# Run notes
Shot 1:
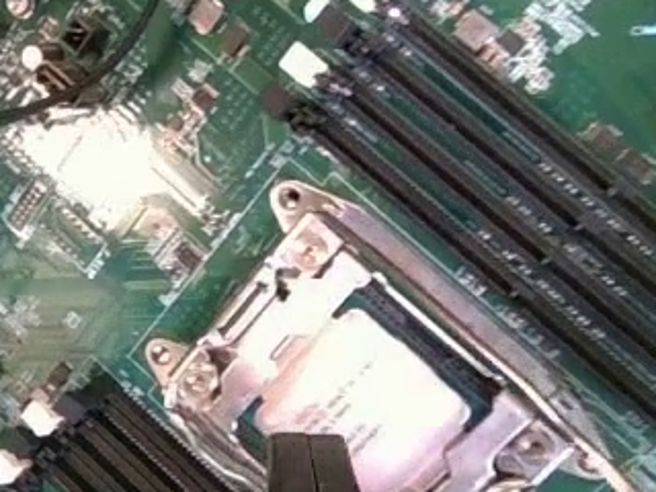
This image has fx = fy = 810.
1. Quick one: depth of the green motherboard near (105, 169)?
roughly 0.209 m
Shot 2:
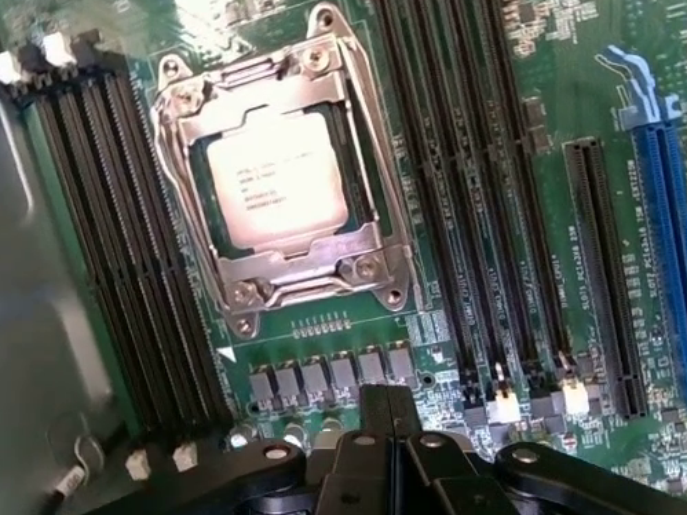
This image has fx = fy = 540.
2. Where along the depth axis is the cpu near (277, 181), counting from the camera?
roughly 0.179 m
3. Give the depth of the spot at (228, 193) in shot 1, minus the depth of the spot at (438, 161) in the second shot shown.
0.030 m
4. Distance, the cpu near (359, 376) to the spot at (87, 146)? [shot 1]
roughly 0.092 m
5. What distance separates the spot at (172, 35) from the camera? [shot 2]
roughly 0.185 m
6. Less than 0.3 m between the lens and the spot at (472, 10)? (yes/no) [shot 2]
yes
